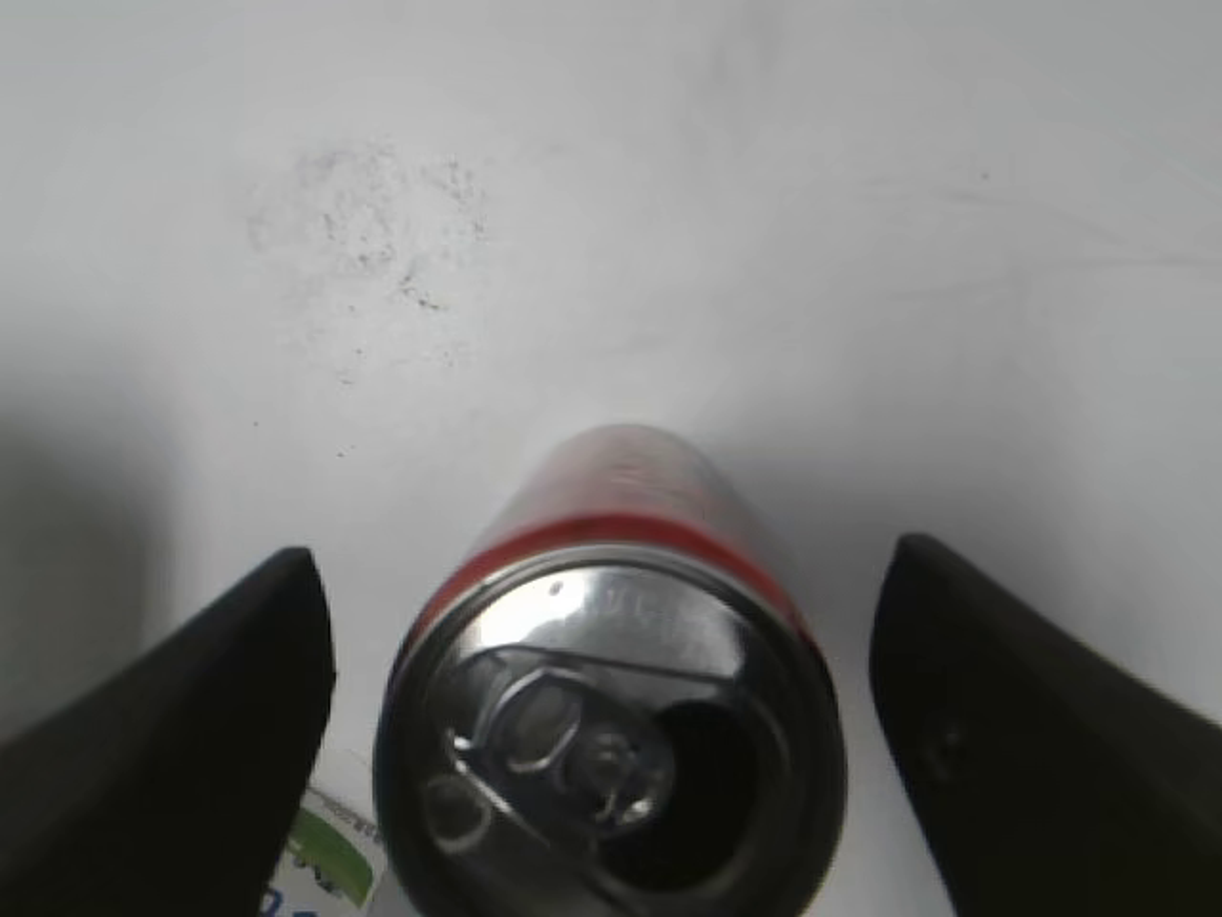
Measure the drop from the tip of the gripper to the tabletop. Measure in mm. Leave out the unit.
130
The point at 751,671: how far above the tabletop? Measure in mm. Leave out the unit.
143
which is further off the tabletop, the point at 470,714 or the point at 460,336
point at 470,714
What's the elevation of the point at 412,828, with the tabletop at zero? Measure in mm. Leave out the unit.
141
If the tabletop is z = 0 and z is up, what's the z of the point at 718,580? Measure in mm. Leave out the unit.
142
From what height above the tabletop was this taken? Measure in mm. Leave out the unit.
250
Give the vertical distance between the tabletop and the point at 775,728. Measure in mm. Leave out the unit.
143
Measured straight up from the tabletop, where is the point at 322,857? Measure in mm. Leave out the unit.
19
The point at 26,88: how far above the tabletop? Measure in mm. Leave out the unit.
0
